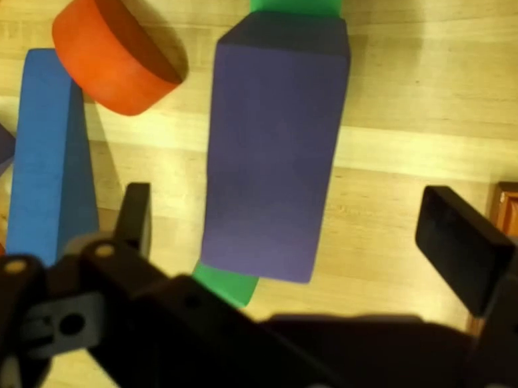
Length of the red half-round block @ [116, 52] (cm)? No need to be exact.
7 centimetres.
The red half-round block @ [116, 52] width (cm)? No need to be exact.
5 centimetres.
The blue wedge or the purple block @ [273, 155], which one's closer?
The purple block.
